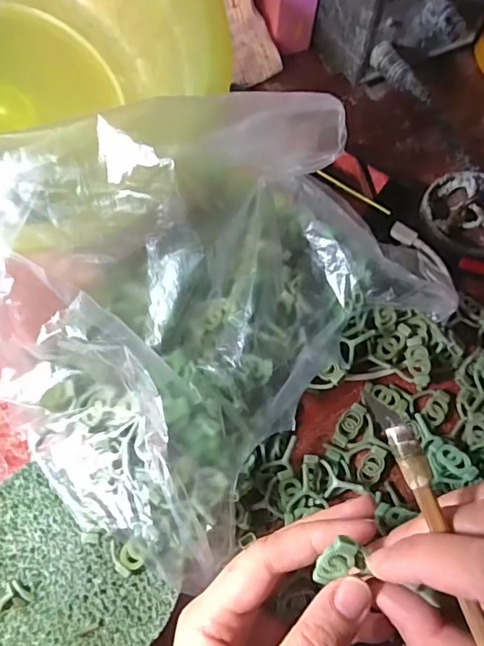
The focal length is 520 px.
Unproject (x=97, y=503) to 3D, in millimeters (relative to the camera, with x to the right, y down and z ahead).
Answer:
(-71, 89, 245)

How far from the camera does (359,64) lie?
392 mm

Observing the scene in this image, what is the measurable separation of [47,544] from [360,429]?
18.4cm

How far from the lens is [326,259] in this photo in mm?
295

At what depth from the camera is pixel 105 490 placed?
24.2 cm

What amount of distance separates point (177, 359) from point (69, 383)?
5.8 cm

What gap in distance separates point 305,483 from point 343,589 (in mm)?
84

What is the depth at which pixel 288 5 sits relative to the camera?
1.301ft

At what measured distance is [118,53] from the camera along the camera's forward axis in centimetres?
39.9

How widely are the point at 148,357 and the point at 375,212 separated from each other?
20.4cm

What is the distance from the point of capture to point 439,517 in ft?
0.594

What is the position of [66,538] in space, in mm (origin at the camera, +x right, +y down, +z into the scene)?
(-89, 110, 252)

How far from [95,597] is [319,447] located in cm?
14.6

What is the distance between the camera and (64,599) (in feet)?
0.788

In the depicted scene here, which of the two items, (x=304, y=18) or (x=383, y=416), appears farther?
(x=304, y=18)

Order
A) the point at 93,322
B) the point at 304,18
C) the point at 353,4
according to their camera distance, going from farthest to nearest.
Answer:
the point at 304,18
the point at 353,4
the point at 93,322

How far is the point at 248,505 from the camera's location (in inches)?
10.86

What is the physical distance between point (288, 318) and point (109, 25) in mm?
267

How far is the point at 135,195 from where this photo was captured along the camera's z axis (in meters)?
0.243

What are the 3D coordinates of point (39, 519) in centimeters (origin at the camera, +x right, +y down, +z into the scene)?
(-10.4, 10.1, 25.5)

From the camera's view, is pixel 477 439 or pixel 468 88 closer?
pixel 477 439

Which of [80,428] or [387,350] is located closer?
[80,428]

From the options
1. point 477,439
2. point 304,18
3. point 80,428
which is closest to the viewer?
point 80,428
